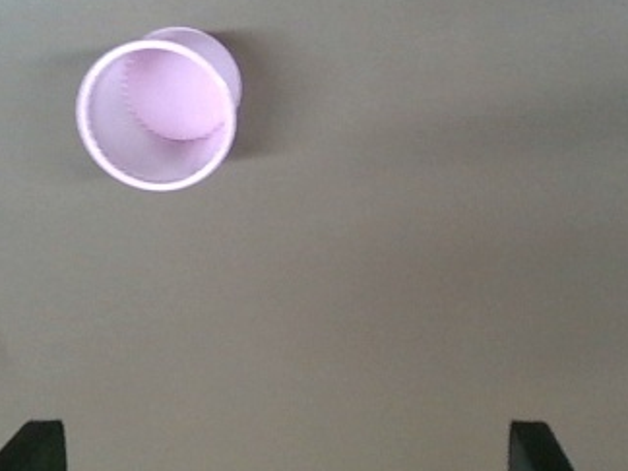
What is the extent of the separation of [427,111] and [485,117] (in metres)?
0.043

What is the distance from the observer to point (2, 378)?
612mm

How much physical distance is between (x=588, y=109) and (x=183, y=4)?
299 mm

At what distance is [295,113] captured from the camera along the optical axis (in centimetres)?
53.5

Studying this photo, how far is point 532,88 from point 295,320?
0.252 metres

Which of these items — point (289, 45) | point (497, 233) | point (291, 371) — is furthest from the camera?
point (291, 371)

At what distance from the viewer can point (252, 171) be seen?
551 millimetres

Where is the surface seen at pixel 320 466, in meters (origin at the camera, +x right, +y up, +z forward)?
(0.006, -0.194, 0.650)

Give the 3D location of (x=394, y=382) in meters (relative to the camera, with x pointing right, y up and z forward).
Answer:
(0.066, -0.119, 0.620)

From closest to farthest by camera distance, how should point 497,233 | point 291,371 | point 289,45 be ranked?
point 289,45 → point 497,233 → point 291,371

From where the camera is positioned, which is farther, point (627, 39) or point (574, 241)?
point (574, 241)

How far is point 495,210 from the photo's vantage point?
22.30 inches

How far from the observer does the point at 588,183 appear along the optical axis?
560mm

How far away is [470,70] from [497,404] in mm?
281

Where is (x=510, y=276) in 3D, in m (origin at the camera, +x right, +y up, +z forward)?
(0.154, -0.031, 0.587)

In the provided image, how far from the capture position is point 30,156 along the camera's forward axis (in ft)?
1.785

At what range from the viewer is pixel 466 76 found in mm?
528

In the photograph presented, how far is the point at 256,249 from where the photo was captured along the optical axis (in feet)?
1.884

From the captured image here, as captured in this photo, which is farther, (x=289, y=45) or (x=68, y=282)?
(x=68, y=282)

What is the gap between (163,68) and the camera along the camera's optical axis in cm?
51.3

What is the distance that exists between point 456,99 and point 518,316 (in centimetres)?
18.6

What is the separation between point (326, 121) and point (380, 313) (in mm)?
161

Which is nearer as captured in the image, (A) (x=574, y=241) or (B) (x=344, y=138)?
(B) (x=344, y=138)
